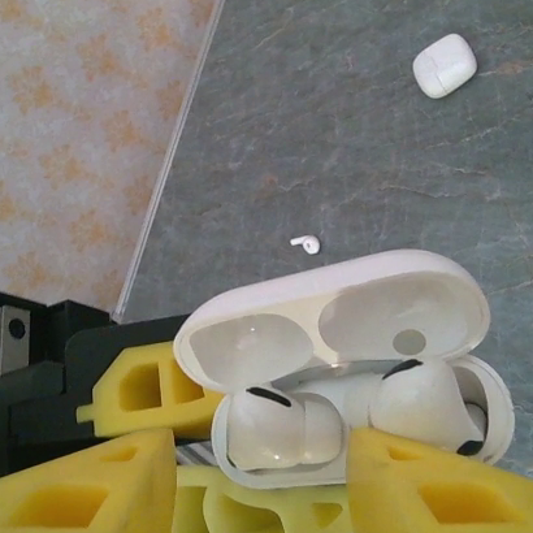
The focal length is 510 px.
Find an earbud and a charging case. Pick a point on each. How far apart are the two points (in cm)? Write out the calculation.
Earbud: at (276, 432), depth ≈ 9.4 cm
Charging case: at (394, 306), depth ≈ 9.0 cm
Gap in the image plane ≈ 3.2 cm
Depth gap = 9.4 - 9.0 = 0.4 cm
Total distance = sqrt(gap in the image plane^2 + depth gap^2) = sqrt(3.2^2 + 0.4^2) = 3.2 cm
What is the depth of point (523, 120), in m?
0.372
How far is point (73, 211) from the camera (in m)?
0.660
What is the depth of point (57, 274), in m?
0.666
